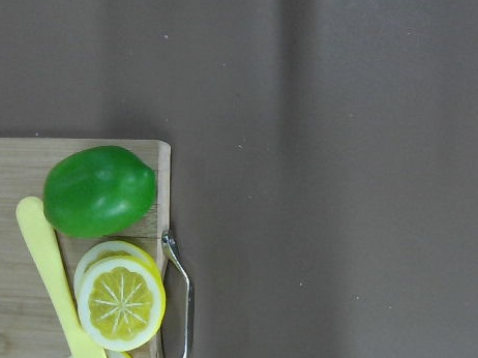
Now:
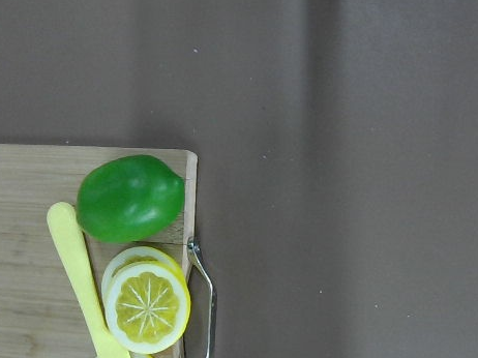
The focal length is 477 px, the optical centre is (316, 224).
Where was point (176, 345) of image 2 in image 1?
[152, 341]
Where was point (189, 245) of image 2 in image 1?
[164, 239]
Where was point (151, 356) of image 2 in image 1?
[127, 353]
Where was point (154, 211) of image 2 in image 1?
[123, 204]
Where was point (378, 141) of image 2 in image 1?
[356, 127]
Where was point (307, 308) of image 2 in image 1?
[287, 301]
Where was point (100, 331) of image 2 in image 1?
[74, 329]
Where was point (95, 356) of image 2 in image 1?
[70, 354]
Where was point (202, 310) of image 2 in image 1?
[179, 305]
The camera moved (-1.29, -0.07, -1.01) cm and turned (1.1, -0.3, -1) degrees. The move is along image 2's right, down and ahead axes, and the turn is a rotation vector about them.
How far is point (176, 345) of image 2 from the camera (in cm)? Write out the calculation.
In image 1: (152, 341)
Lens distortion: small
Corrected for the turn = (152, 341) rotated by (-1.1, 0.3, 1) degrees = (152, 348)
Parallax in x = 152 - 176 = -24 px
Pixels from centre = 152 - 316 = -164 px
Depth = (focal length * move right - pixels from centre * move ahead) / parallax = (477 * (-1.29) - (-164) * (-1.01)) / (-24) = (-615.33 - 165.64) / (-24) = -780.97 / (-24) = 32.5 cm
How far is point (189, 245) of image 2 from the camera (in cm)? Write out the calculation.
In image 1: (164, 239)
Lens distortion: small
Corrected for the turn = (164, 239) rotated by (-1.1, 0.3, 1) degrees = (166, 246)
Parallax in x = 166 - 189 = -23 px
Pixels from centre = 166 - 316 = -150 px
Depth = (focal length * move right - pixels from centre * move ahead) / parallax = (477 * (-1.29) - (-150) * (-1.01)) / (-23) = (-615.33 - 151.5) / (-23) = -766.83 / (-23) = 33.3 cm
